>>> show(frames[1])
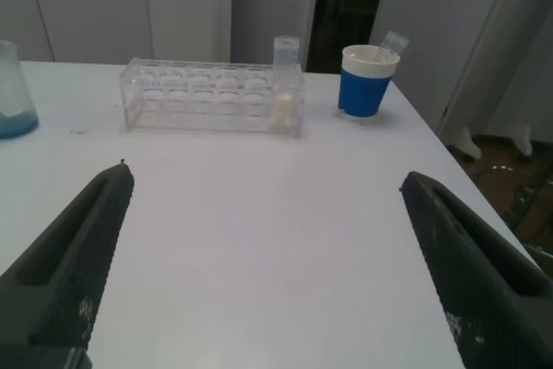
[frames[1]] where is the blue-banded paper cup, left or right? right
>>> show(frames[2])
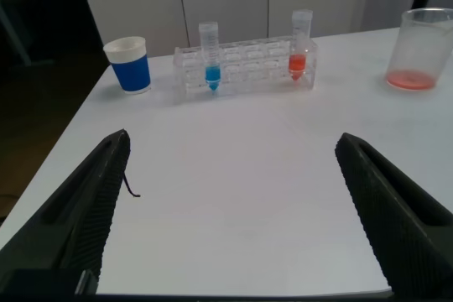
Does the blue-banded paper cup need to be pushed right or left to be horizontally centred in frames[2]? right
